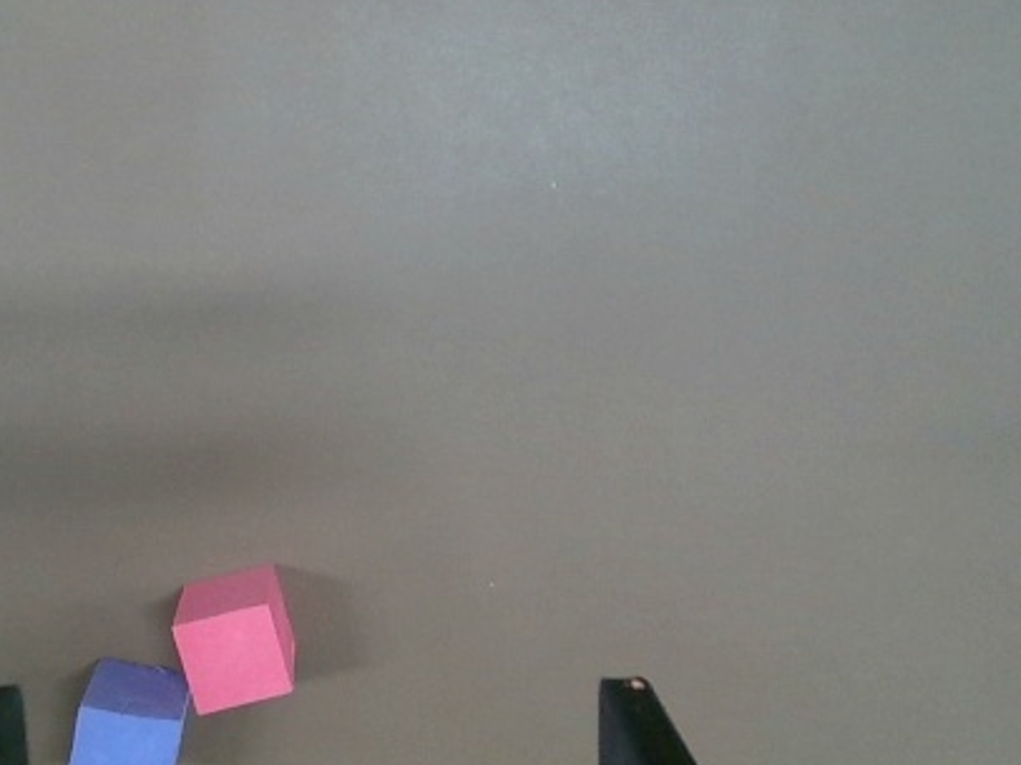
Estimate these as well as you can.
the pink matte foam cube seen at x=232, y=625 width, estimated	0.068 meters
